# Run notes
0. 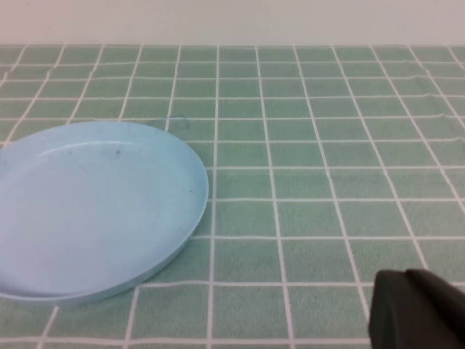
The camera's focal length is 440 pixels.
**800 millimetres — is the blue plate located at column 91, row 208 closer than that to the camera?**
Yep.

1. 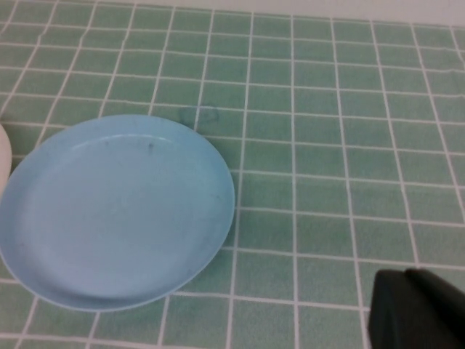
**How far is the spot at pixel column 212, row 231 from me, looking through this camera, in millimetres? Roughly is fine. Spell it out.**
Three hundred sixty-seven millimetres.

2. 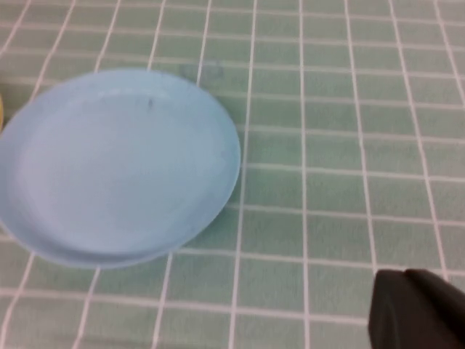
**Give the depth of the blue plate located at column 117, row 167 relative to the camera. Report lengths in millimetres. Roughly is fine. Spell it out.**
Three hundred sixty-one millimetres.

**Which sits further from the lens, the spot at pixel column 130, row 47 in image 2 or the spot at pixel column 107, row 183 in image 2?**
The spot at pixel column 130, row 47 in image 2.

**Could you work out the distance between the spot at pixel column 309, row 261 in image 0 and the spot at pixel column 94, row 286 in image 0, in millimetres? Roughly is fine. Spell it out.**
One hundred forty-six millimetres.

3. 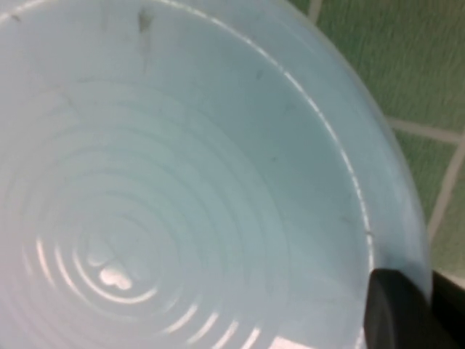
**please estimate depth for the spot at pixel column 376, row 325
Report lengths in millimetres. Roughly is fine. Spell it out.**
One hundred four millimetres.

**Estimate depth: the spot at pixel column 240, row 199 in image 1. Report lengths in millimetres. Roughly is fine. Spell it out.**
Three hundred ninety-two millimetres.

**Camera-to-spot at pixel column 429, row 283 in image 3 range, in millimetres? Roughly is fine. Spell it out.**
One hundred three millimetres.

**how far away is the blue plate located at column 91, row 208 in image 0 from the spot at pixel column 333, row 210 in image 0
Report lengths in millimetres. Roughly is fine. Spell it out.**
One hundred ninety-one millimetres.

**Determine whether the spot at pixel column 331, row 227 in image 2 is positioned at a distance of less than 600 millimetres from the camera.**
Yep.

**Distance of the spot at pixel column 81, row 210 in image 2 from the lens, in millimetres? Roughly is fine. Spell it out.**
Three hundred thirty-eight millimetres.

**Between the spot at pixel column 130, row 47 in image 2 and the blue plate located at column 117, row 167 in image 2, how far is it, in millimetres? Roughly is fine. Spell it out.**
One hundred forty-nine millimetres.

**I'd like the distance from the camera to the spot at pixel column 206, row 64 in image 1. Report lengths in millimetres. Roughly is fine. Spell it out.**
Five hundred three millimetres.

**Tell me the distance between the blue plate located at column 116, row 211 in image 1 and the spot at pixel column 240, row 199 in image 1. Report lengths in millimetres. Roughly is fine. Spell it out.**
One hundred eight millimetres.

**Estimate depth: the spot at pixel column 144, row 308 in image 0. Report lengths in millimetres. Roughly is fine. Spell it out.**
Two hundred seventy-eight millimetres.

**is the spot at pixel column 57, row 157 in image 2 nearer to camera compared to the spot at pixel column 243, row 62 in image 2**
Yep.

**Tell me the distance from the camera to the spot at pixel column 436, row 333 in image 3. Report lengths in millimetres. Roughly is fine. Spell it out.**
Eighty-one millimetres.

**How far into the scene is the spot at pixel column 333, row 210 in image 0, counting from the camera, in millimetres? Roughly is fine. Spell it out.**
Three hundred forty-seven millimetres.

